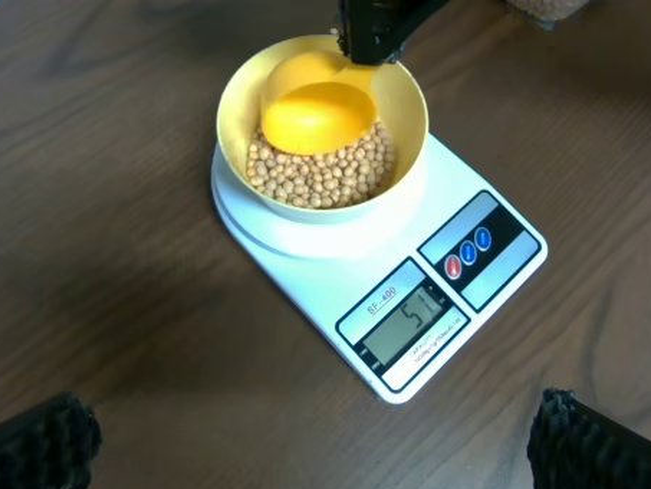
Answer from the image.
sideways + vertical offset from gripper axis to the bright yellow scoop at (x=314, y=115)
0.1 centimeters left, 2.9 centimeters up
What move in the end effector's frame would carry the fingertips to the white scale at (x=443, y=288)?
8.0 centimeters right, 7.3 centimeters down, 18.5 centimeters forward
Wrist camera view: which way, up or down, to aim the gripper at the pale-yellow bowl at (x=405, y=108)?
up
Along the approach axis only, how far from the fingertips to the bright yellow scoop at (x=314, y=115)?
19.9 centimeters
